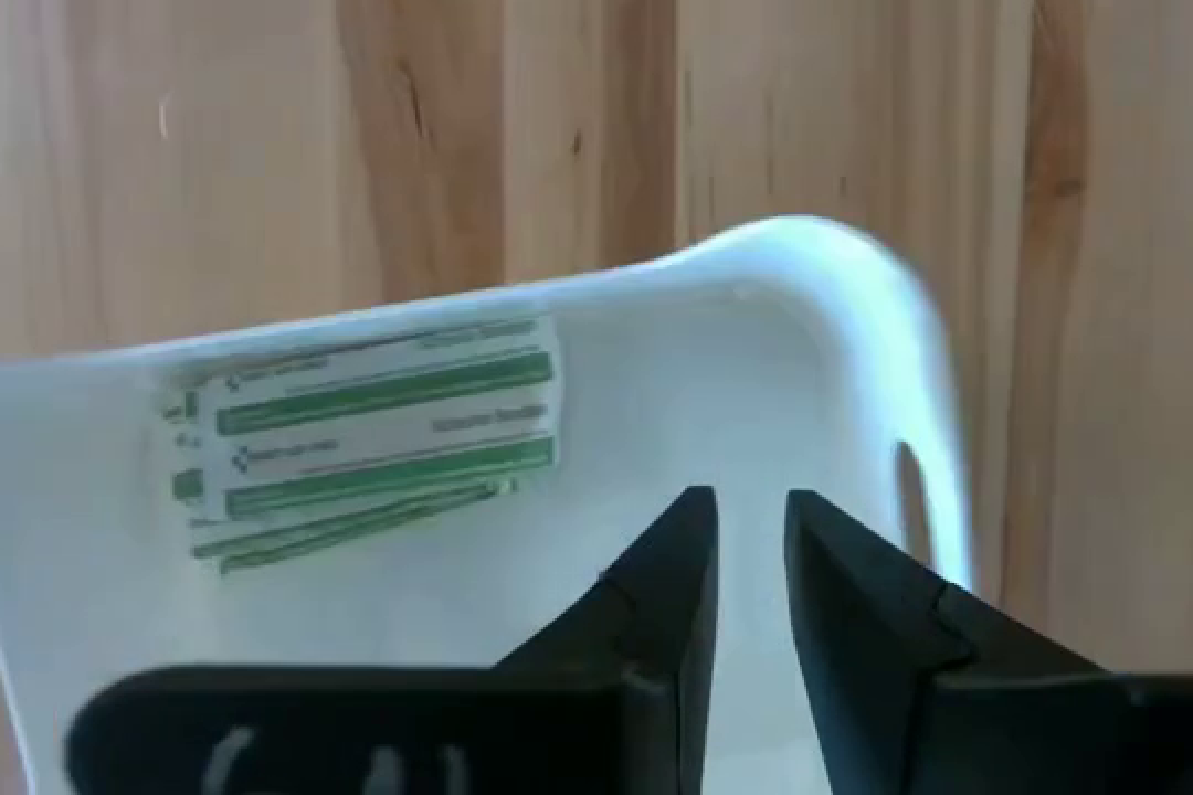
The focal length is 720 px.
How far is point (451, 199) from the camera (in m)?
0.185
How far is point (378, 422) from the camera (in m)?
0.185
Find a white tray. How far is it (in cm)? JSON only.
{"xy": [756, 352], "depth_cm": 18.5}
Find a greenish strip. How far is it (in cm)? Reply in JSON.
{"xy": [520, 372], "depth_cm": 18.5}
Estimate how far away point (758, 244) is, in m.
0.182
